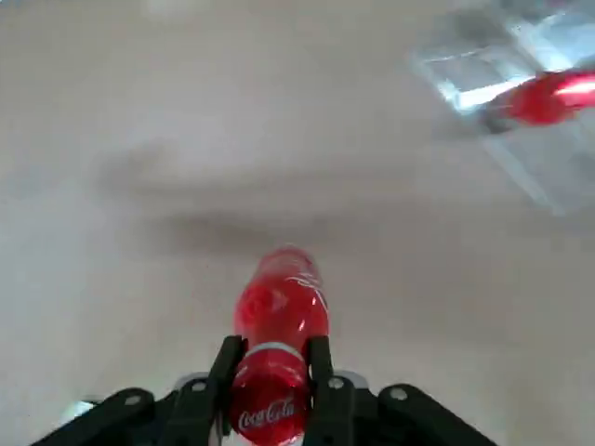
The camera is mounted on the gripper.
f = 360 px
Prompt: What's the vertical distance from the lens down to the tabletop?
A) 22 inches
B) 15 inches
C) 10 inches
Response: A

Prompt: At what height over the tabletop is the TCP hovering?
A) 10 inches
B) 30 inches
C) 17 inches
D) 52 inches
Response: C

